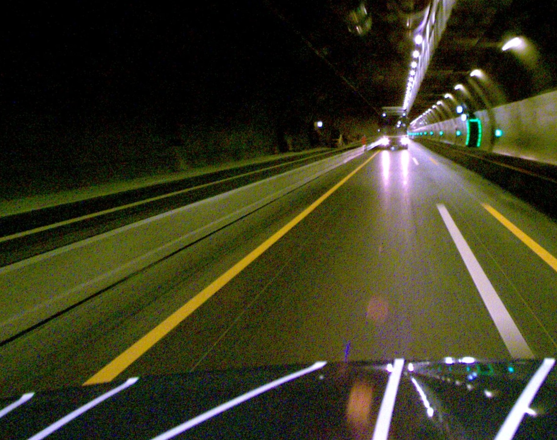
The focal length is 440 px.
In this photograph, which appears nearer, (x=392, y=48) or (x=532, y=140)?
(x=532, y=140)

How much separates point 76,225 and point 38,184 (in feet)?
17.4

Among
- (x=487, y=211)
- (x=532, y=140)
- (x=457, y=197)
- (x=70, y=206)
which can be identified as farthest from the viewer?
(x=532, y=140)

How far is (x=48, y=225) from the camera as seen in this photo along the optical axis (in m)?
10.9

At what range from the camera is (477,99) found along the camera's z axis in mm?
29304

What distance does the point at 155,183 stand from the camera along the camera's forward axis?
17.9 m

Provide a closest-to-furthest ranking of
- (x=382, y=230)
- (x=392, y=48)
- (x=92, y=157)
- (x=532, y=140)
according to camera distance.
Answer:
(x=382, y=230), (x=92, y=157), (x=532, y=140), (x=392, y=48)

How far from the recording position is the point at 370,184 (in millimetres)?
14098

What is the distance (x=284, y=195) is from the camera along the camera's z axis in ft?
38.8

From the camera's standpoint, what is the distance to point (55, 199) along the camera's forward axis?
14544 mm

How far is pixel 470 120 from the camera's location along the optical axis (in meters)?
36.4

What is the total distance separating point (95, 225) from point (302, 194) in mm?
4995

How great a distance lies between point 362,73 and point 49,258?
1638 inches

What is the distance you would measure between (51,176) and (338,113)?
53.1 meters

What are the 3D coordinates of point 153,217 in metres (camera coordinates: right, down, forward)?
(-2.47, -0.12, 10.78)

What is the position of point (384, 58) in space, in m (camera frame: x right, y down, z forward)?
(9.14, -13.79, 36.23)

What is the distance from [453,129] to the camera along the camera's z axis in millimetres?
50432

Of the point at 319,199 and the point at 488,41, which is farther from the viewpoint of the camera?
the point at 488,41

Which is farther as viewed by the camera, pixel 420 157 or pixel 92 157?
pixel 420 157

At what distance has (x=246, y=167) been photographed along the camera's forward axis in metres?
25.3

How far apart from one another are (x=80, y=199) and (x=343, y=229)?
9237 mm

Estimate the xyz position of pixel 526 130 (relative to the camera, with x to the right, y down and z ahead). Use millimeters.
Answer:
(12440, -4272, 19823)

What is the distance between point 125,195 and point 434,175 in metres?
10.2
